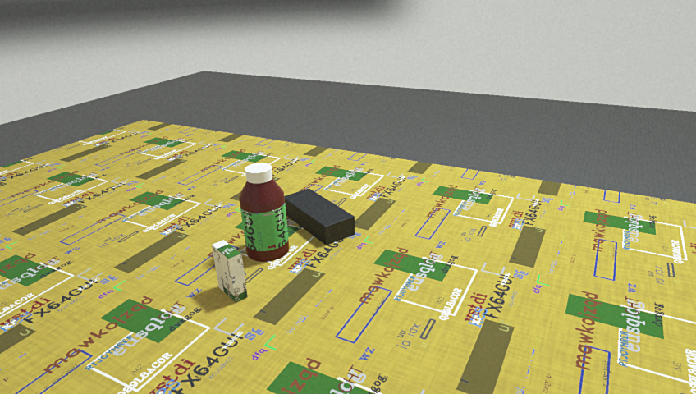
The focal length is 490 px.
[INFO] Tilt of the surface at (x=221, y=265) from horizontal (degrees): 90
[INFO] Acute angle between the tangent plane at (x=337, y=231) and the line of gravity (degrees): 0
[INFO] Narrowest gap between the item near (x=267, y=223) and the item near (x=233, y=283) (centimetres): 4.8
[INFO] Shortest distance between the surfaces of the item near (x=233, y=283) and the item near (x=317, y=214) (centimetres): 12.7
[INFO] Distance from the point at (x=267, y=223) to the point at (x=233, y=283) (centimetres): 8.7
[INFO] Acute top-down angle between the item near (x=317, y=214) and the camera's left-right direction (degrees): 55
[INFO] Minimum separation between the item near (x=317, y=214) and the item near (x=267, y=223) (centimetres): 3.6
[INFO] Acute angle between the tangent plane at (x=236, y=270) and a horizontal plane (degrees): 90
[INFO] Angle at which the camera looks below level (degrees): 25
